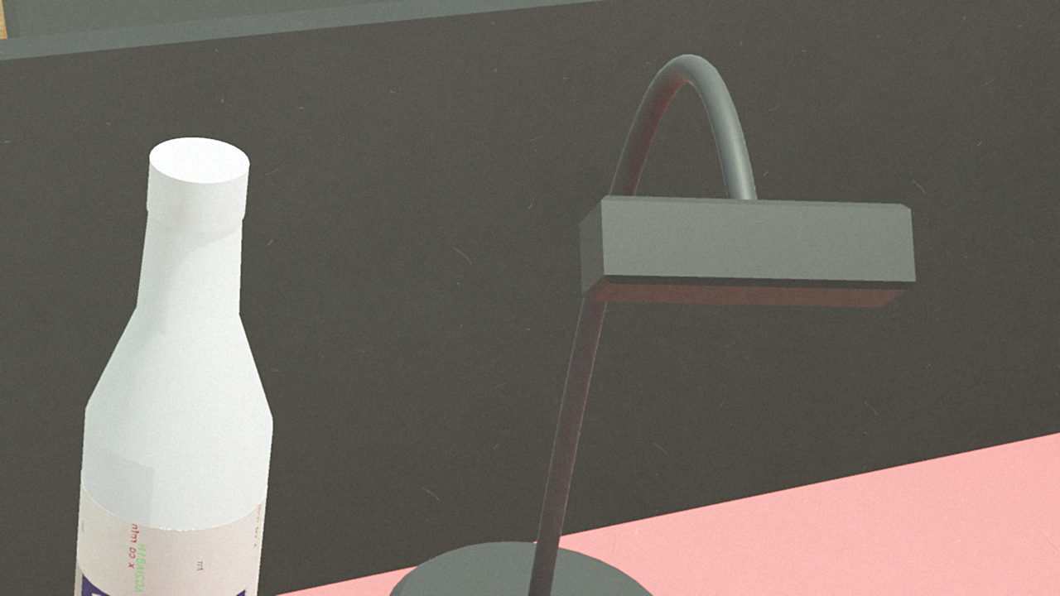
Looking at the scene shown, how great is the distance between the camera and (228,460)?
861 millimetres

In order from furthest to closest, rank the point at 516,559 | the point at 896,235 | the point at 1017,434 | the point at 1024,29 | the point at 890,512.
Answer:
1. the point at 1017,434
2. the point at 1024,29
3. the point at 890,512
4. the point at 516,559
5. the point at 896,235

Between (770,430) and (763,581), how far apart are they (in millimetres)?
387

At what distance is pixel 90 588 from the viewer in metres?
0.890

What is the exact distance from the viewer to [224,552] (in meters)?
0.879

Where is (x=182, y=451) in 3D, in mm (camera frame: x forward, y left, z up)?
(855, 108, -48)

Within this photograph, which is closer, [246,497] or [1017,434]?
[246,497]

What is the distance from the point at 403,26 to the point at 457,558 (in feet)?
0.944

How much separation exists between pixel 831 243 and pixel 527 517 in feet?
2.198

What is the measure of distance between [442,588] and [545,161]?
13.03 inches

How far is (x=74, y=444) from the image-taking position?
4.099 feet

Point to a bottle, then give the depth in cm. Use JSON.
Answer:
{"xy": [180, 402], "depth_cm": 85.2}

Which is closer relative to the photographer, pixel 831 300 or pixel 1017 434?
pixel 831 300

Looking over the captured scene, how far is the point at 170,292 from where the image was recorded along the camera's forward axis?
0.843 m

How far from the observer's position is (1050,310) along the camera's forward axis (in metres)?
1.539

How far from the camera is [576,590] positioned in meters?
1.036

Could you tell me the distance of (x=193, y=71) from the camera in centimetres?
118.4

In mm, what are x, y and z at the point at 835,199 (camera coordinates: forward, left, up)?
(1412, -157, 51)
